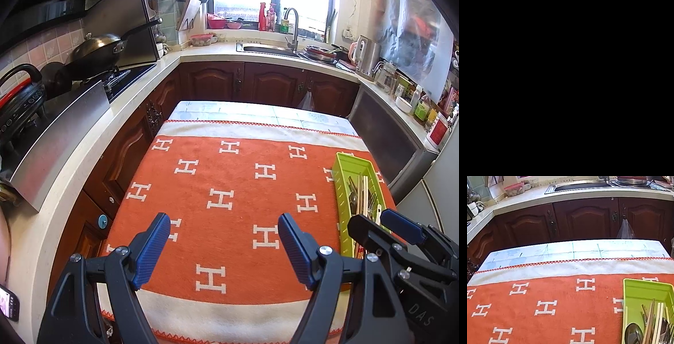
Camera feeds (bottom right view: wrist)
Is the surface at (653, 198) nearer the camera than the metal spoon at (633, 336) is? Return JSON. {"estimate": false}
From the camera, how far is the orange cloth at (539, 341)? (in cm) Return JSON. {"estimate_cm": 30.0}
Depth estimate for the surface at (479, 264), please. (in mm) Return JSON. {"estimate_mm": 747}
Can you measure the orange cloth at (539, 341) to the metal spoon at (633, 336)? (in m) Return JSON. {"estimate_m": 0.176}
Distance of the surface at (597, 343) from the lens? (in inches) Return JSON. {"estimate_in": 11.4}
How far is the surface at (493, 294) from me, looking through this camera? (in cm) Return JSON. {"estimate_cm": 43.4}
